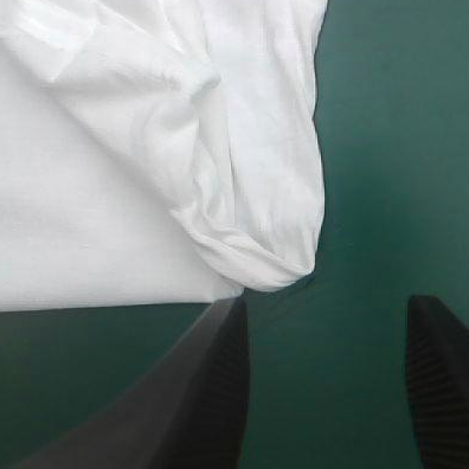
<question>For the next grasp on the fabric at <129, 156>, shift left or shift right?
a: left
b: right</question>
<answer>a</answer>
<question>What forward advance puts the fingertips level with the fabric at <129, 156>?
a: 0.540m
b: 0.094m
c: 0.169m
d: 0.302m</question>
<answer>c</answer>
